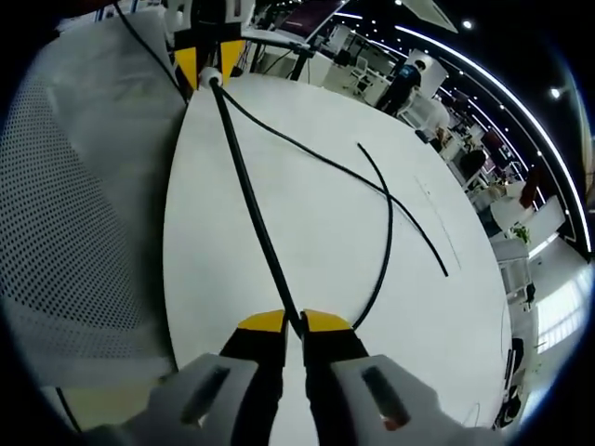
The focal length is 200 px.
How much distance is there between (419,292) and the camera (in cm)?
26.0

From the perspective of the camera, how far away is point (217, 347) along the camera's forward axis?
0.138 m

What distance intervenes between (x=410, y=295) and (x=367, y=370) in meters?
0.257

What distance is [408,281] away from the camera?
0.263m

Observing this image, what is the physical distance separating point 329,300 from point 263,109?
15.17 inches

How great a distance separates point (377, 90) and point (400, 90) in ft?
3.432

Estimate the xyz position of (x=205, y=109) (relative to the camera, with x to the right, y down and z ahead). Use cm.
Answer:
(-17.6, -22.4, 30.2)

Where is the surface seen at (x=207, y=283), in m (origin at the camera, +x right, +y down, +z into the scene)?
(-0.084, 0.056, 0.166)

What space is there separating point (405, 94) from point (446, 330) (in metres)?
3.936

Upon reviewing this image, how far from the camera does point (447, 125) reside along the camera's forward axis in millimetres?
2019

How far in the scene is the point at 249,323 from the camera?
8.5cm

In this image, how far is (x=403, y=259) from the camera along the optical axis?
0.281 m

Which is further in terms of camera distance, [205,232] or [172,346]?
[205,232]

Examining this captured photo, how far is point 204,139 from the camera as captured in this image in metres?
0.259

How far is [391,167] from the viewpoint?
0.438 metres

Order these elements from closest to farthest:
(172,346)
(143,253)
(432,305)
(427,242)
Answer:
(172,346) → (143,253) → (432,305) → (427,242)

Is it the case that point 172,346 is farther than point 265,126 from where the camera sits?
No
